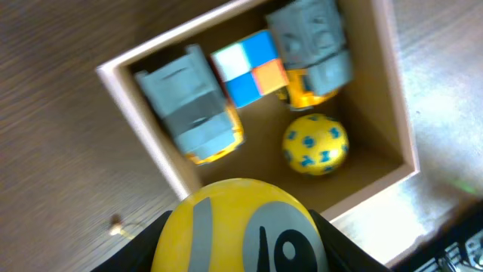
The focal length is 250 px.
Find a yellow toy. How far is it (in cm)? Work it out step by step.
Pixel: (315, 143)
Edge pixels: (284, 152), (346, 136)
Apparent span = sqrt((346 - 284)**2 + (152 - 136)**2) = 64 px
True span ~ 6.2 cm
Depth = focal length * true span / apparent span = 250 * 6.2 / 64 = 24.2 cm
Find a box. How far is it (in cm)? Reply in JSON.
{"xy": [367, 106], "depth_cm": 23.4}
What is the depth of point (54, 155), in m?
0.238
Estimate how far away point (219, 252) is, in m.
0.061
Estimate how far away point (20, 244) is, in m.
0.254
